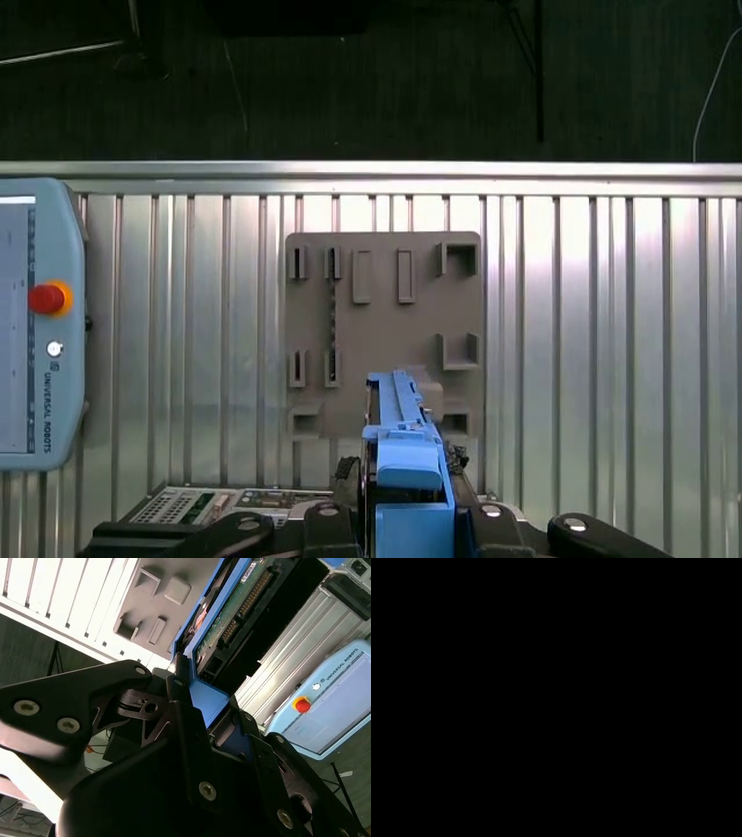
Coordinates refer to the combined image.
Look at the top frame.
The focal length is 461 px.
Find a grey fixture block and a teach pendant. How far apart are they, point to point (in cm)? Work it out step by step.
Grey fixture block: at (383, 327), depth ~ 47.9 cm
Teach pendant: at (35, 327), depth ~ 45.2 cm
Offset in the image plane ~ 34.7 cm
Depth offset = 47.9 - 45.2 = 2.7 cm
Total distance = sqrt(offset in the image plane**2 + depth offset**2) = sqrt(34.7**2 + 2.7**2) = 34.8 cm
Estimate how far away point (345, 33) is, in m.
1.289
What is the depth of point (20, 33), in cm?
130.5
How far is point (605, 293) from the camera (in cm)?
48.8
